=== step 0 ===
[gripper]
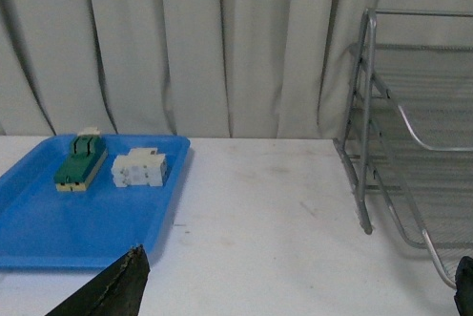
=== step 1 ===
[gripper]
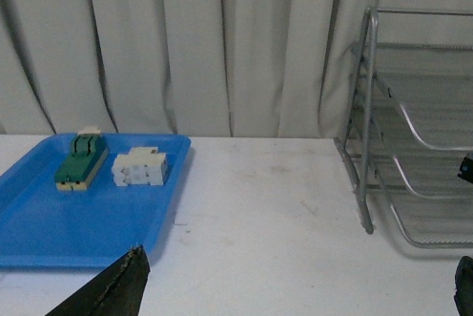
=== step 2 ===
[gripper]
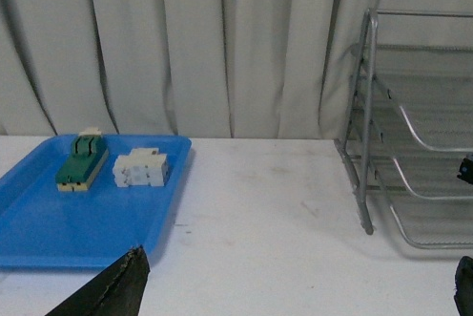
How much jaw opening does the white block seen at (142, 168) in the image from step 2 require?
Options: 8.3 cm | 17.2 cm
8.3 cm
